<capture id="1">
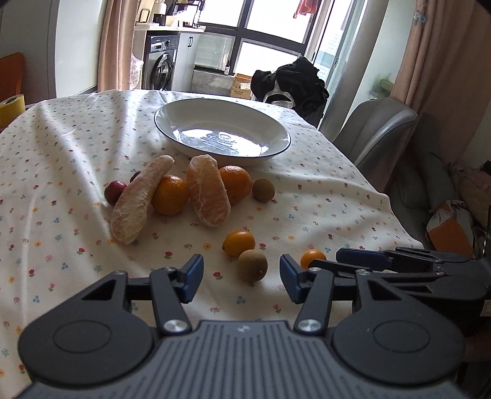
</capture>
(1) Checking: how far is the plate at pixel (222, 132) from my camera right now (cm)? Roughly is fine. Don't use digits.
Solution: Thirty-six centimetres
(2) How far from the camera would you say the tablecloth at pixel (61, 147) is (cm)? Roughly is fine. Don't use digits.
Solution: Twenty-three centimetres
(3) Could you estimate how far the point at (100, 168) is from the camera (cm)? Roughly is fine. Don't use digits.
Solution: Twenty-four centimetres
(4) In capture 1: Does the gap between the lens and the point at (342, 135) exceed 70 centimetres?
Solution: Yes
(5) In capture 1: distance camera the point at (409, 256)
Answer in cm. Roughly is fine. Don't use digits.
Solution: Sixteen centimetres
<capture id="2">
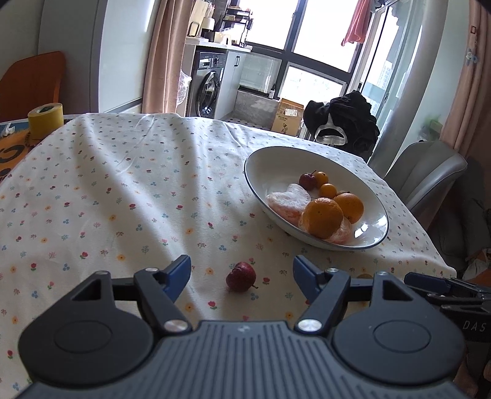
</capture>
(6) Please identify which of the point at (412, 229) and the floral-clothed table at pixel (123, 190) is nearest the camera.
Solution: The floral-clothed table at pixel (123, 190)
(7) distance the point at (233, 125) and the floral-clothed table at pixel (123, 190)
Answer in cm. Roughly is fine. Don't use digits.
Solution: Thirty-two centimetres
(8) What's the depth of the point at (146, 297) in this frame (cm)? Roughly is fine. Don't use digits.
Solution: Seven centimetres
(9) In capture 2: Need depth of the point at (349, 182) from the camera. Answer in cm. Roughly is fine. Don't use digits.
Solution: Thirty-three centimetres
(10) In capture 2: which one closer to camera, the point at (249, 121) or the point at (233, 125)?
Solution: The point at (233, 125)
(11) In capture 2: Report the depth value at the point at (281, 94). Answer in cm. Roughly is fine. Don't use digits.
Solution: Two hundred sixty centimetres
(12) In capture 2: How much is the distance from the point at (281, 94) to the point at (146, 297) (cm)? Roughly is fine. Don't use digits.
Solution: Two hundred ninety-four centimetres
